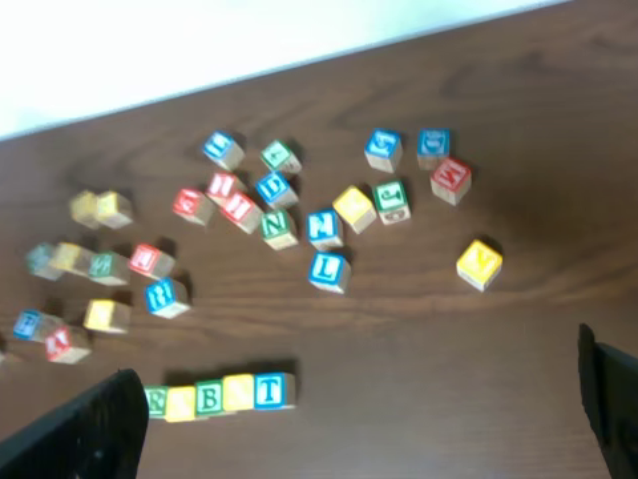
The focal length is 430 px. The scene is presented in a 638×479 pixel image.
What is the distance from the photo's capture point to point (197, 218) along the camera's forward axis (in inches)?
20.16

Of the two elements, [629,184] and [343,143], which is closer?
[629,184]

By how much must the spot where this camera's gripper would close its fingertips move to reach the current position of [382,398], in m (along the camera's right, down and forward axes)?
(0.052, 0.112, 0.299)

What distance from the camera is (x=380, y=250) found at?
17.55 inches

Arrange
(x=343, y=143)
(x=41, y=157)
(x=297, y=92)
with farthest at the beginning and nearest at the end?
(x=41, y=157), (x=297, y=92), (x=343, y=143)

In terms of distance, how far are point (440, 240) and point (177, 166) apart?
1.154 ft

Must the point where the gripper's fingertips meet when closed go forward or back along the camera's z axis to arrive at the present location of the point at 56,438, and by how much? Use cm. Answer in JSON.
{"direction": "back", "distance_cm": 2.2}

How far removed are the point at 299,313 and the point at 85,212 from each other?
1.010ft

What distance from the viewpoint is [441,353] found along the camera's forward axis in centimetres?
39.1

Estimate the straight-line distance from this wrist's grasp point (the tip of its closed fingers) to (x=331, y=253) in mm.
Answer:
335

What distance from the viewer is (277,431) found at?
1.356 ft

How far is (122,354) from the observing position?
19.57 inches

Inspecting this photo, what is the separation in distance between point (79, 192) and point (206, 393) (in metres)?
0.36

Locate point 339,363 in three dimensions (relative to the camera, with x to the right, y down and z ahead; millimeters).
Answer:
(21, 120, 418)

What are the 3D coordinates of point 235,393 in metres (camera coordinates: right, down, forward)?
(-0.076, 0.143, 0.408)

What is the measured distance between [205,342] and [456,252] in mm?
280

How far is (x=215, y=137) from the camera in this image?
1.744 feet

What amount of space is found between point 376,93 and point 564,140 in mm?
219

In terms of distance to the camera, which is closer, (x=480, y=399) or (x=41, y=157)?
(x=480, y=399)

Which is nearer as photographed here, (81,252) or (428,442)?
(428,442)

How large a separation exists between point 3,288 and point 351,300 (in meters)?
0.47

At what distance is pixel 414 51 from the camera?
52.6 cm

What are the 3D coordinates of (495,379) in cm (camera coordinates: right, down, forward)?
(15.6, 12.4, 37.0)

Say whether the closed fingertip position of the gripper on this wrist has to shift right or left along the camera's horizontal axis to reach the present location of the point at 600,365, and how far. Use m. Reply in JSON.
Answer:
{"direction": "right", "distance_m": 0.051}

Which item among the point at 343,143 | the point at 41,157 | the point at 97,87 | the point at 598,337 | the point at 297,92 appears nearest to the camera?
the point at 598,337

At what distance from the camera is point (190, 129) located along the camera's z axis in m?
0.59

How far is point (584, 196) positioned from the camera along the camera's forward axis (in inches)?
15.77
